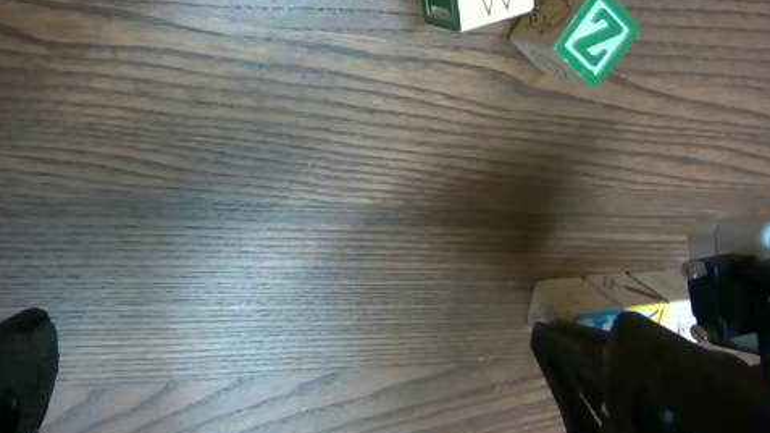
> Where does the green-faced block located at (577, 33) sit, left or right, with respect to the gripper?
In this image, the green-faced block located at (577, 33) sits on the gripper's right.
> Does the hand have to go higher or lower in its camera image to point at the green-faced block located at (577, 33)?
In the gripper's camera frame, the direction toward the green-faced block located at (577, 33) is up.
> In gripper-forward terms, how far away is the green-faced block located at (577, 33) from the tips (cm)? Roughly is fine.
The fingertips would come level with the green-faced block located at (577, 33) after a forward move of 13 centimeters.
